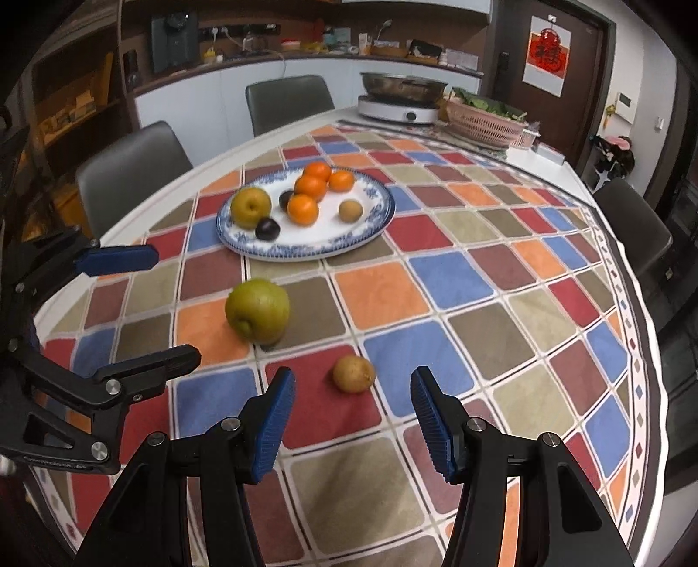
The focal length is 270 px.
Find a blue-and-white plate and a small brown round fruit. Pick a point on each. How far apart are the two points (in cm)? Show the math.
Blue-and-white plate: pixel (330, 237), depth ≈ 27.5 cm
Small brown round fruit: pixel (352, 373), depth ≈ 16.3 cm
Offset in the image plane ≈ 11.4 cm
Depth offset = 27.5 - 16.3 = 11.2 cm
Total distance = √(offset in the image plane² + depth offset²) = √(11.4² + 11.2²) = 16.0 cm
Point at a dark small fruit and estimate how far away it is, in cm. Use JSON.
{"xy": [267, 229], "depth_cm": 25.8}
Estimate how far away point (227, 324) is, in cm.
20.8
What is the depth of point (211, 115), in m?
0.782
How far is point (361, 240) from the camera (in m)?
0.256
